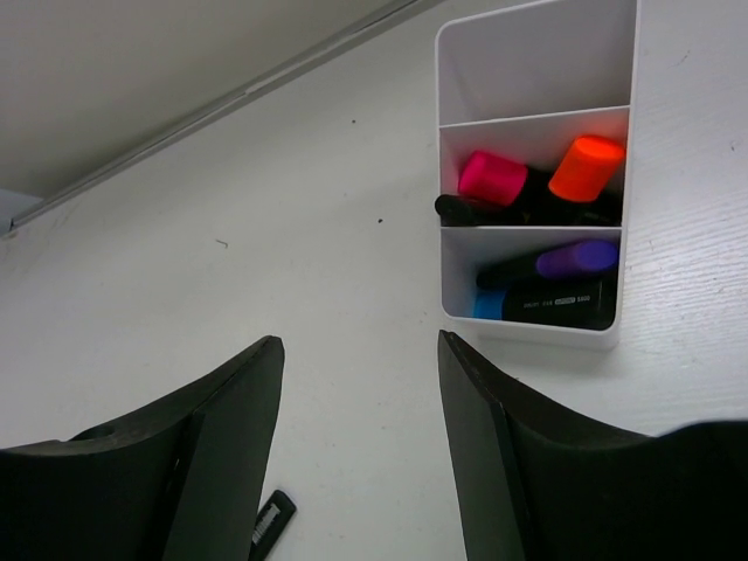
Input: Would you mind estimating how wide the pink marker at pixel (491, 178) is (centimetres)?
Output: Around 2.6 centimetres
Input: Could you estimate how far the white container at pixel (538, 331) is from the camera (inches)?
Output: Around 10.0 inches
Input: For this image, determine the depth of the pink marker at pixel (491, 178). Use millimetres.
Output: Around 265 millimetres
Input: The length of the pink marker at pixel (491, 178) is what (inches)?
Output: Around 1.9 inches
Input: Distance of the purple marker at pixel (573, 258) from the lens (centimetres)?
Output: Around 22.6 centimetres
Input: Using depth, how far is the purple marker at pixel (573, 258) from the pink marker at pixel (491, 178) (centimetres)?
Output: Around 6.9 centimetres
